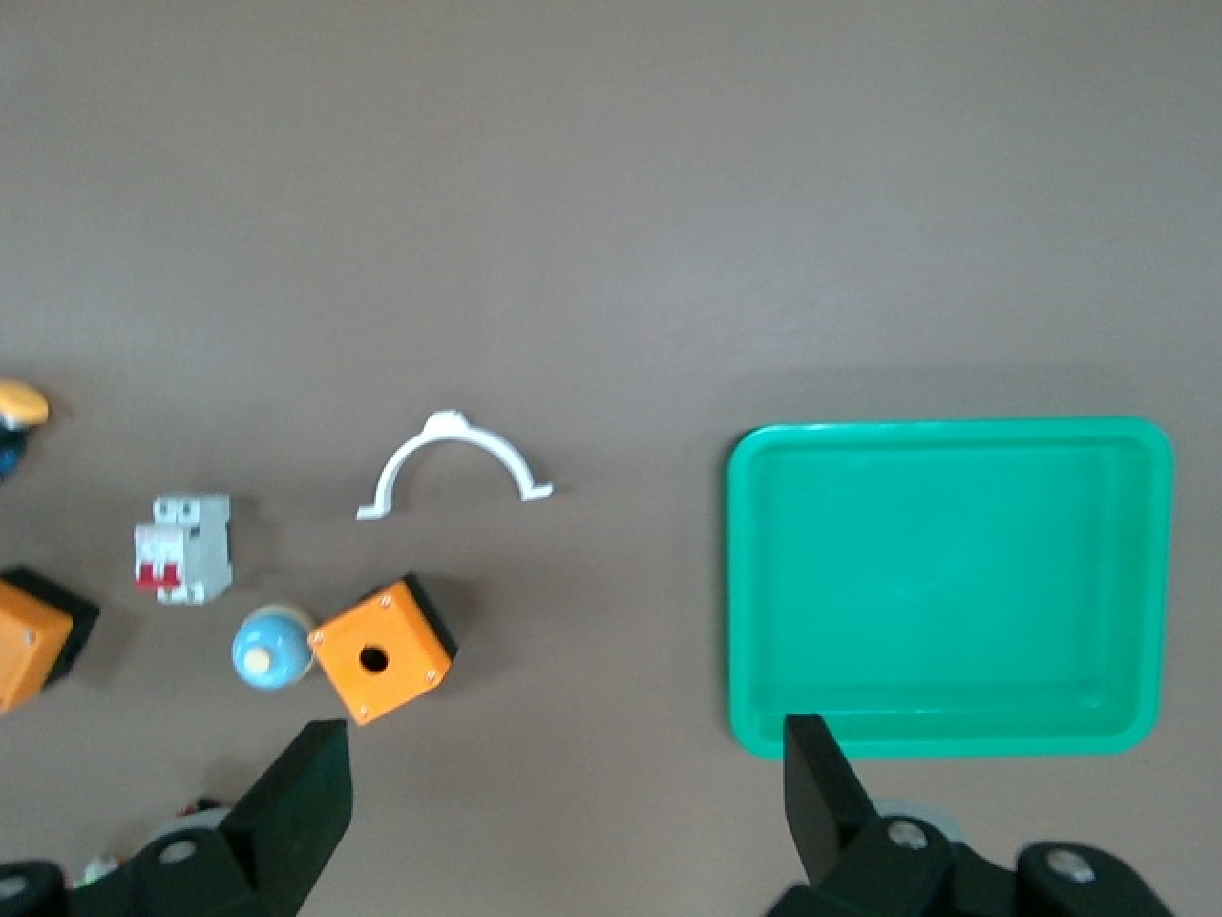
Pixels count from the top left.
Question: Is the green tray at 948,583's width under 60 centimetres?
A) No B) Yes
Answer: B) Yes

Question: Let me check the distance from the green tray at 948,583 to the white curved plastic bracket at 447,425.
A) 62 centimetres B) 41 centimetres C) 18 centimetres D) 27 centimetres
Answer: B) 41 centimetres

